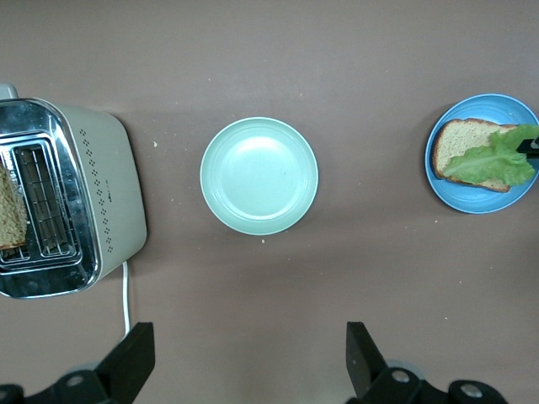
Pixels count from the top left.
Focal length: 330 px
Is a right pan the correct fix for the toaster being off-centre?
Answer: No.
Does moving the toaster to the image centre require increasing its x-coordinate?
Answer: Yes.
